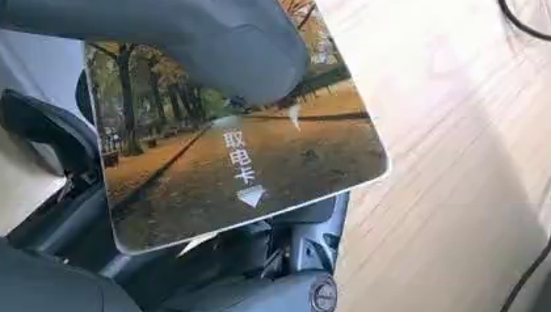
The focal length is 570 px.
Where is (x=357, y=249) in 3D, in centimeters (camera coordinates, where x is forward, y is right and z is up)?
(32.3, 4.7, -5.4)

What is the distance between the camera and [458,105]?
393 mm

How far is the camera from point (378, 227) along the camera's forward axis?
0.34 meters

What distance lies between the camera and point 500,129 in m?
0.43

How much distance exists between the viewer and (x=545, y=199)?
0.47m

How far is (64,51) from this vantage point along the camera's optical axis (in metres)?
0.21

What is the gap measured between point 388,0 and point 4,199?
9.70 inches

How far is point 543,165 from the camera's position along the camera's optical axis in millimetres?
466

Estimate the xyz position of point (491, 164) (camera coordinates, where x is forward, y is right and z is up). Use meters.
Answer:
(0.417, 0.160, -0.006)

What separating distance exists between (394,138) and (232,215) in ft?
0.80

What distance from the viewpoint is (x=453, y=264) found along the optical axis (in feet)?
1.25

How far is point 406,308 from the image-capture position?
13.70 inches

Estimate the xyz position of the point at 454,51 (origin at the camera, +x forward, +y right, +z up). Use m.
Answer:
(0.393, 0.125, 0.072)

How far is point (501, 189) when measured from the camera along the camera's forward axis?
42.4cm
